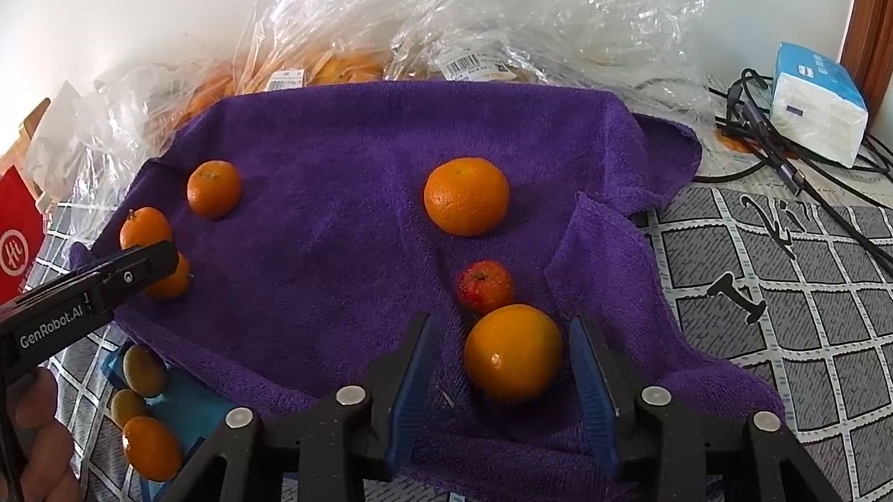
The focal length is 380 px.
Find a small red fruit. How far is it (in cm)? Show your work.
Location: (483, 283)
Edges: (458, 297), (510, 275)
Size in pixels = √((510 − 458)² + (297 − 275)²) = 56 px
Physical size ≈ 2.3 cm
Distance from the camera = focal length × physical size / size in pixels = 380 × 2.3 / 56 = 15.6 cm
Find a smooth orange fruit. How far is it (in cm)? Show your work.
Location: (466, 196)
Edges: (423, 197), (508, 197)
Size in pixels = 508 − 423 = 85 px
Physical size ≈ 4.0 cm
Distance from the camera = focal length × physical size / size in pixels = 380 × 4.0 / 85 = 17.9 cm
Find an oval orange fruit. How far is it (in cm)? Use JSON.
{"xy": [214, 185], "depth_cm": 19.0}
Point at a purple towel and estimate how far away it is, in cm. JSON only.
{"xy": [314, 278], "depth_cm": 17.0}
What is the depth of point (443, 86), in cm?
23.5
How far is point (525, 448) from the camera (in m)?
0.091
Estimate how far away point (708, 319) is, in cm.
14.8
